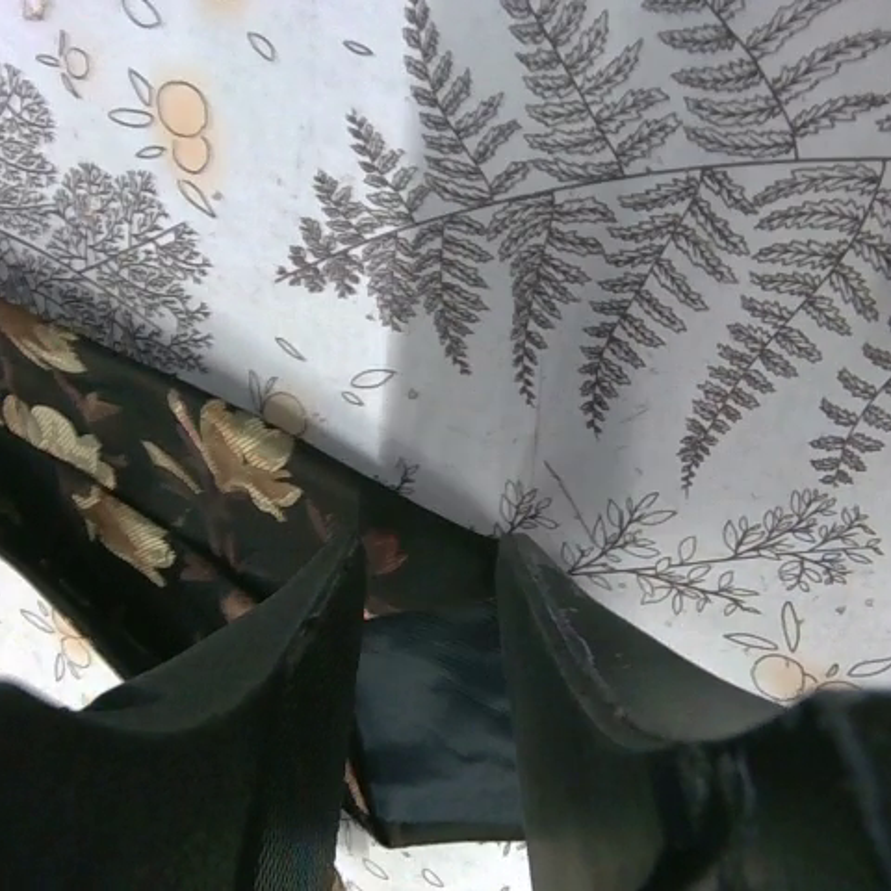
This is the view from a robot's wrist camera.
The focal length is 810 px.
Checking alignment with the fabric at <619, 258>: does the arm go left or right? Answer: right
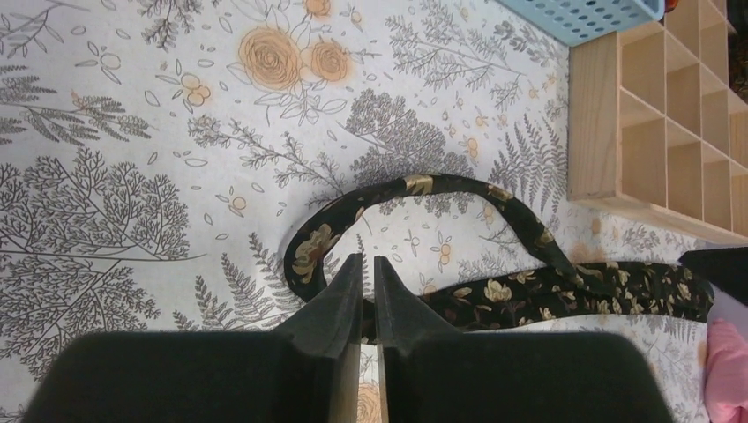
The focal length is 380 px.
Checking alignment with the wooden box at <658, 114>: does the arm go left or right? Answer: right
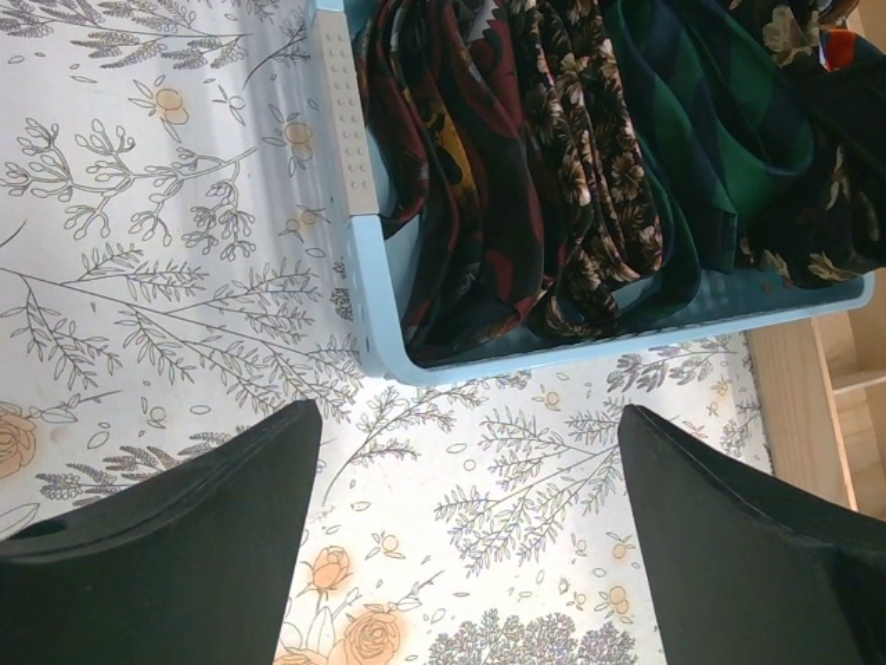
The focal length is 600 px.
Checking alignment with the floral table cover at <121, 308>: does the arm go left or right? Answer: left
